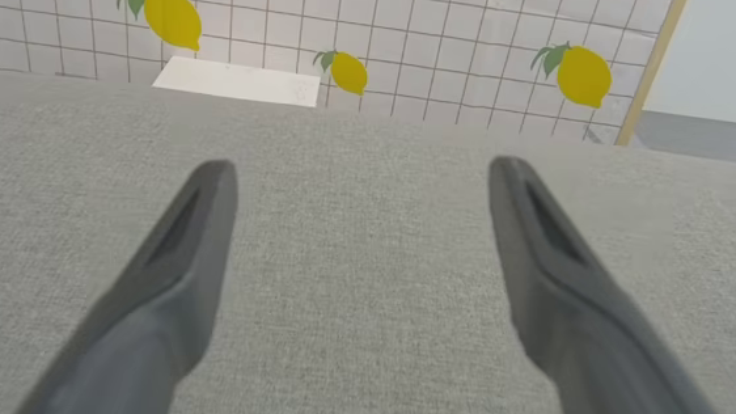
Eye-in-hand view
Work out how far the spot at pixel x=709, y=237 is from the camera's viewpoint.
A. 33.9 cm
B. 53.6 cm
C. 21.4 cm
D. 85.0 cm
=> A.
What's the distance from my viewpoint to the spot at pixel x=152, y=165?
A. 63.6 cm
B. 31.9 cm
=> B.
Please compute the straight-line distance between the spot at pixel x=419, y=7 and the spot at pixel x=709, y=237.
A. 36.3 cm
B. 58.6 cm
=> B.
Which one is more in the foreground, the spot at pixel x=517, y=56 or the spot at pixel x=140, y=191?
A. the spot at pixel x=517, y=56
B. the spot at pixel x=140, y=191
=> B.
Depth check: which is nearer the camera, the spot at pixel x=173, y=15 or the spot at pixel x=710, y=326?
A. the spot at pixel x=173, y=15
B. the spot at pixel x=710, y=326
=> B.
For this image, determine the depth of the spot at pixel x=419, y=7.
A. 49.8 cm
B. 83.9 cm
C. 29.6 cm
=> B.
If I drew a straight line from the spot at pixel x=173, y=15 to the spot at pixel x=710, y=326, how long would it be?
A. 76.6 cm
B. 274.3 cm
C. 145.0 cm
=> A.
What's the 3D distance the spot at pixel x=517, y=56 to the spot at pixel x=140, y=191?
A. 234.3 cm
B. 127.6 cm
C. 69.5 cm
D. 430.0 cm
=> C.
